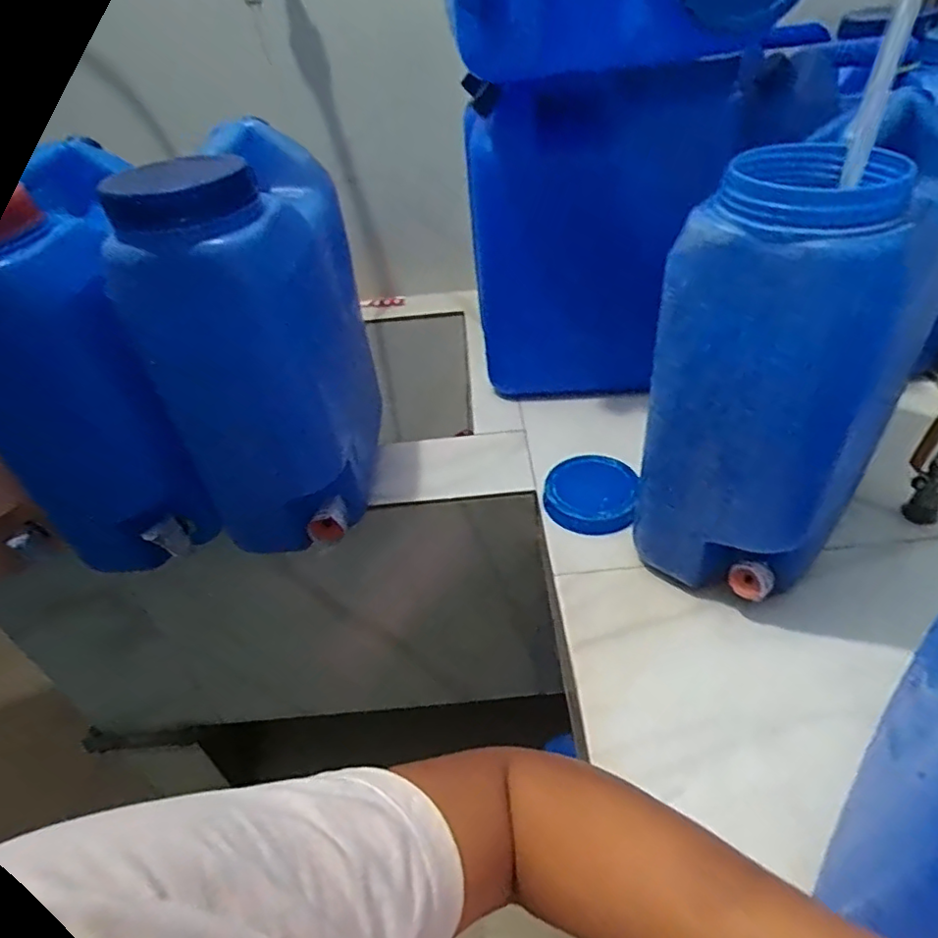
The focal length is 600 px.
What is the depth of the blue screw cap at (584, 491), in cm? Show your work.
Endpoints: (541, 495), (637, 495)
Real span ≈ 11.9 cm
Span in pixels = 637 - 541 = 96 px
Depth = focal length · real span / span in pixels = 600 · 11.9 / 96 = 74.4 cm
